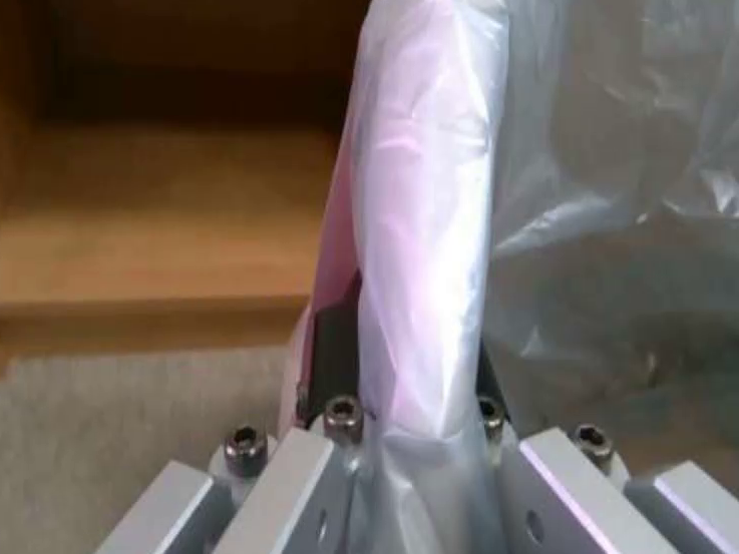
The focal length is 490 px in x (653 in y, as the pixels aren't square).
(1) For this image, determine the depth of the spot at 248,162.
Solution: 51.9 centimeters
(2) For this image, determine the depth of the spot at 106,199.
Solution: 45.0 centimeters
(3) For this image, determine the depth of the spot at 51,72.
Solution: 52.9 centimeters
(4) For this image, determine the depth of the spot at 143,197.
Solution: 46.1 centimeters
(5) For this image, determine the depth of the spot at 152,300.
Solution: 39.8 centimeters
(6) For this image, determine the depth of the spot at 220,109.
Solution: 56.3 centimeters
